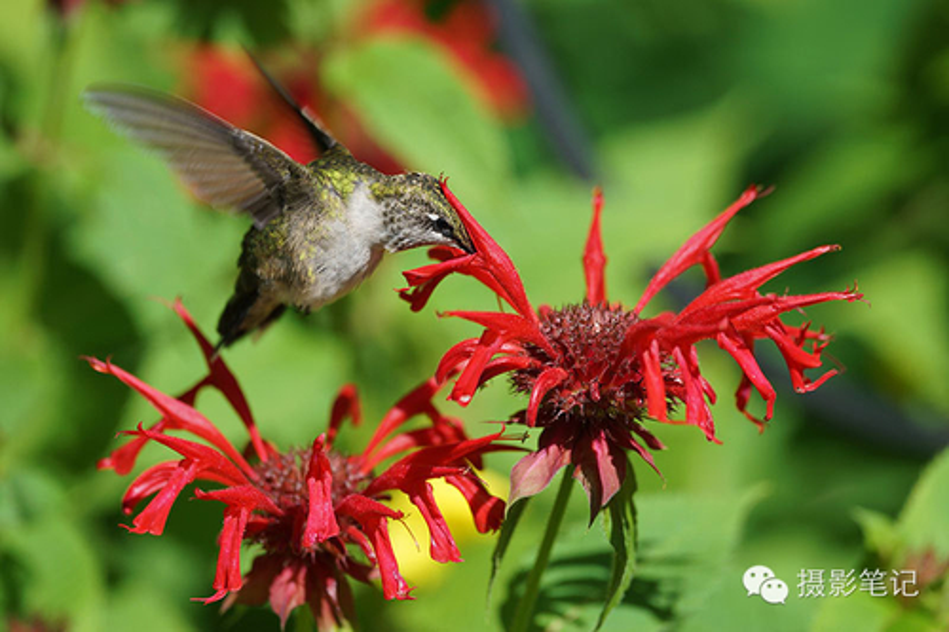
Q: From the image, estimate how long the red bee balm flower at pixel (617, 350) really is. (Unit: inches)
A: 2.7 inches
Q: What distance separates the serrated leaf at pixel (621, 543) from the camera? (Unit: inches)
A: 9.3 inches
